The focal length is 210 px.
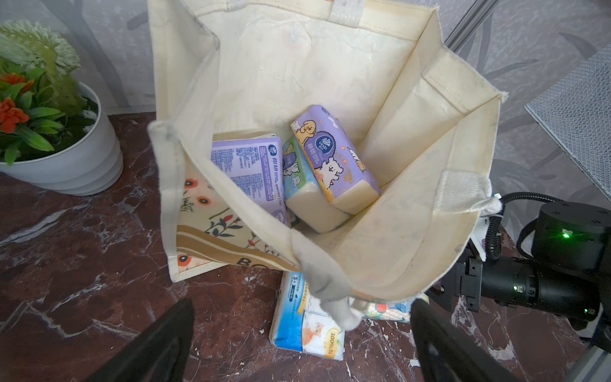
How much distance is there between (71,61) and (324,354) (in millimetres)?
457

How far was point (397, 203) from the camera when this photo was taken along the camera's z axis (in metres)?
0.214

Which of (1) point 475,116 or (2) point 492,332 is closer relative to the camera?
(1) point 475,116

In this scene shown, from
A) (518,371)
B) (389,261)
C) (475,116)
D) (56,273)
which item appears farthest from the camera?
(518,371)

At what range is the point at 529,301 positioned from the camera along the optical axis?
26.3cm

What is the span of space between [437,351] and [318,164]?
226mm

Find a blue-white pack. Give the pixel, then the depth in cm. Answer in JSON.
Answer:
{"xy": [304, 328], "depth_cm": 26.8}

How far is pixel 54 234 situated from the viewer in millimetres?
298

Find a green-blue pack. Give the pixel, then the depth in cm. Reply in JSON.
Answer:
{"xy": [297, 179], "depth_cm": 29.3}

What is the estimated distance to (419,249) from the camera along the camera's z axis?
6.60 inches

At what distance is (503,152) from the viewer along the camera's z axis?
22.15 inches

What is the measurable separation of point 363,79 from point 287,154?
151 mm

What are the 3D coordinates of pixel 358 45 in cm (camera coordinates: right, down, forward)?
(6.8, -16.9, 26.6)

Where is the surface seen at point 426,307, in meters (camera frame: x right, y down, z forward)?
(0.048, 0.044, 0.085)

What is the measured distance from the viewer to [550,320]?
45.7 cm

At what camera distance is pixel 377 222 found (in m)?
0.220

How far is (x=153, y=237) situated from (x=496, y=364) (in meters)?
0.394

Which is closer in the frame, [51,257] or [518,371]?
[51,257]

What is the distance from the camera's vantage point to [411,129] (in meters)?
0.261
